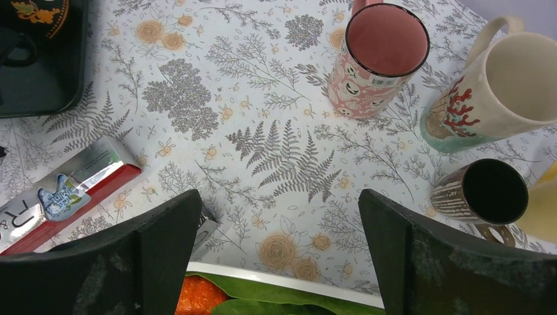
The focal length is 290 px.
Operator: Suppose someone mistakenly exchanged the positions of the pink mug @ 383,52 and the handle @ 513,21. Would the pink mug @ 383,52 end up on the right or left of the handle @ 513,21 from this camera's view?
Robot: right
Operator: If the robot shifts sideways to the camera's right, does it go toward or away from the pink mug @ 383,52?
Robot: toward
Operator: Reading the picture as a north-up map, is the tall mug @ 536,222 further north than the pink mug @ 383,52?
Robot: no
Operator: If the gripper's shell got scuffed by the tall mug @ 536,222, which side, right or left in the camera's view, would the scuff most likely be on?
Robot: right
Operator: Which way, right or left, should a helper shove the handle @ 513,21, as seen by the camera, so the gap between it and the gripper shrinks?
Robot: left
